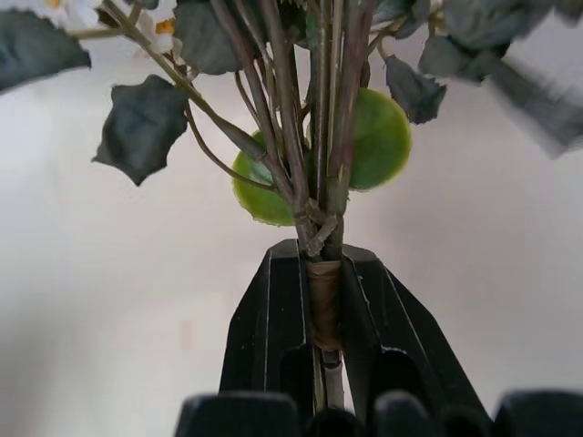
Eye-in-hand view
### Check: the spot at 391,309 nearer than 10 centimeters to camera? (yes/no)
yes

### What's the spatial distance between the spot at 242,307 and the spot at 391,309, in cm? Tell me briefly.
approx 2.9 centimeters

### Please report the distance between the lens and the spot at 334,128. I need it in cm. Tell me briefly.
7.7 centimeters.

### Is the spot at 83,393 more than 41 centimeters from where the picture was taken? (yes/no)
no

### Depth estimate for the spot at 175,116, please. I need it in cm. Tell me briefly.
Close to 8.0 centimeters.

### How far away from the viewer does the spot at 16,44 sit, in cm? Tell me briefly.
The camera is 7.1 centimeters from the spot at 16,44.

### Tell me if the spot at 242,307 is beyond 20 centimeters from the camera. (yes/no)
no

